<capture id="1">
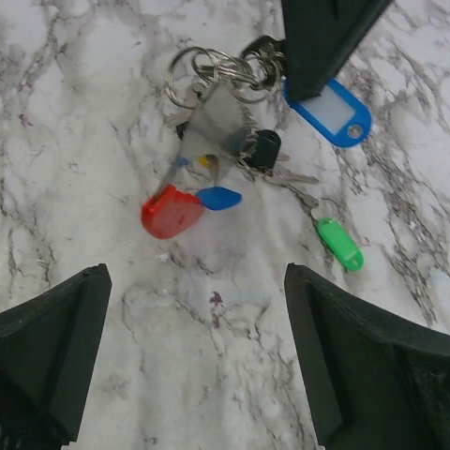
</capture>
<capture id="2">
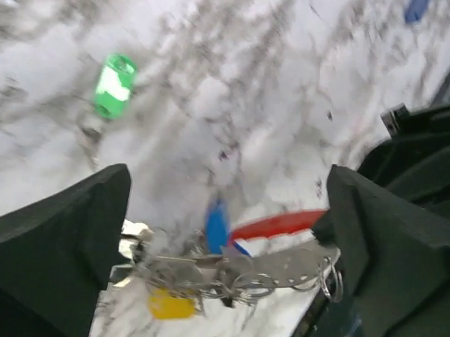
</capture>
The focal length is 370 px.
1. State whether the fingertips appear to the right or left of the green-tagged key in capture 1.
Left
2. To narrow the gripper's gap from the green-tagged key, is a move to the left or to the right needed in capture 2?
Left
